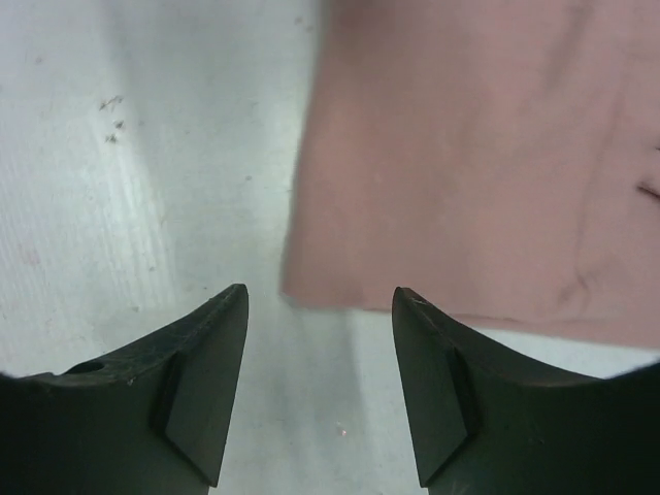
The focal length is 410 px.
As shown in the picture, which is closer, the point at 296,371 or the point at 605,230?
the point at 296,371

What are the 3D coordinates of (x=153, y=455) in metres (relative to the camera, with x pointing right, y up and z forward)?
(-0.030, -0.036, 0.069)

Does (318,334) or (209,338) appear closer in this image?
(209,338)

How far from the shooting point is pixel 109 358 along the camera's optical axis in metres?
0.082

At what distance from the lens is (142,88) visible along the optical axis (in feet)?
0.629

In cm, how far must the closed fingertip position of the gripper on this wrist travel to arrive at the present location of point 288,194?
7.3

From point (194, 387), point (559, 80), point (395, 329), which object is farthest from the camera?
point (559, 80)

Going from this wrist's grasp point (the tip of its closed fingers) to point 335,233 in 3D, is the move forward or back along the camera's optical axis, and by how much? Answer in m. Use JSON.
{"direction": "forward", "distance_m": 0.059}

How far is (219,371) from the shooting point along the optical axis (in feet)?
0.364

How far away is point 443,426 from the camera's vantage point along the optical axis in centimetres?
8.8

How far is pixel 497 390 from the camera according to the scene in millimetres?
61

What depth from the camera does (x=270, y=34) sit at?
0.201 meters

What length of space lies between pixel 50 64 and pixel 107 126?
0.121ft

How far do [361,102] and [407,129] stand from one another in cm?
2.8

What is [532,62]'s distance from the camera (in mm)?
220

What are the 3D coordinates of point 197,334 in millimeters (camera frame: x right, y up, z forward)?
(-31, -21, 96)

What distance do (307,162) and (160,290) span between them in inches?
3.76

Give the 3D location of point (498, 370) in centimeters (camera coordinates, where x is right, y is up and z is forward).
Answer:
(3.1, -2.3, 7.4)

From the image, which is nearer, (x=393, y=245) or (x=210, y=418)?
(x=210, y=418)

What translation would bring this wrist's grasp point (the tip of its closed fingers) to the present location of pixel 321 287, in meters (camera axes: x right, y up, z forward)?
(0.000, -0.002, 0.058)

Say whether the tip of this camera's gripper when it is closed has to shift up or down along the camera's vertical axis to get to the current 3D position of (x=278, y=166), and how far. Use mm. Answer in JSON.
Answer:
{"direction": "up", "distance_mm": 59}

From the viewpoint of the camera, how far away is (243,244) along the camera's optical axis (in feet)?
0.661

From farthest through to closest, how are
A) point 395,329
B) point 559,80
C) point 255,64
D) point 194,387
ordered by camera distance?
1. point 559,80
2. point 255,64
3. point 395,329
4. point 194,387

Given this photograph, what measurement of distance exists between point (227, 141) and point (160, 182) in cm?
3.8

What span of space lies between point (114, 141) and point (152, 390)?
159 mm

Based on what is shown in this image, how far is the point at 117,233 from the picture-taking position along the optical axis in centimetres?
19.2
